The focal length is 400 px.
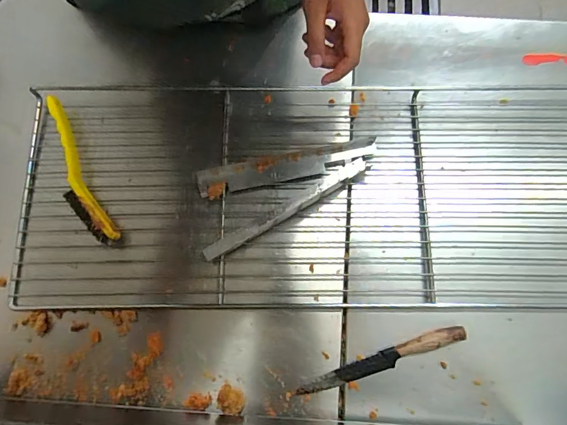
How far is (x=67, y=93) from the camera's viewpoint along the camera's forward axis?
1.896 feet

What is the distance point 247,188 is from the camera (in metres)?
0.545

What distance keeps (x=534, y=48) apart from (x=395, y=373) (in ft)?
1.669

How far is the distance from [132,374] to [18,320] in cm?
16.3

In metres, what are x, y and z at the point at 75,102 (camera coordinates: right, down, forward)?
(-0.295, -0.157, 0.580)

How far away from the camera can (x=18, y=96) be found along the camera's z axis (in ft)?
1.842

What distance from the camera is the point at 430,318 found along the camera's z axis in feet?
1.627

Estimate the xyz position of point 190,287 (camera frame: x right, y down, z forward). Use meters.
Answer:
(-0.119, 0.097, 0.518)

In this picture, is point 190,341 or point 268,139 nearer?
point 190,341

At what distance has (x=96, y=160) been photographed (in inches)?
22.71

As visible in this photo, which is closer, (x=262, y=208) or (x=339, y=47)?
(x=339, y=47)

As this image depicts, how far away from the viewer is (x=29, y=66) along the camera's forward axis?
57.0 cm

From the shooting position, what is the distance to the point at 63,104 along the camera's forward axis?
0.573 metres

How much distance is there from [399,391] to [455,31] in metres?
0.513

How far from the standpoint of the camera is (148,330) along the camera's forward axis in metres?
0.506

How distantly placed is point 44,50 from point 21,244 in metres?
0.277

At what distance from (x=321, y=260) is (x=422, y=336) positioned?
0.155m

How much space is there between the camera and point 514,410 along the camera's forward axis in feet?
1.581

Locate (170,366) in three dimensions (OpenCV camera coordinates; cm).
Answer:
(-13.8, 18.8, 49.5)

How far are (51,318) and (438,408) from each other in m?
0.494

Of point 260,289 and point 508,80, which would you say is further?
point 508,80
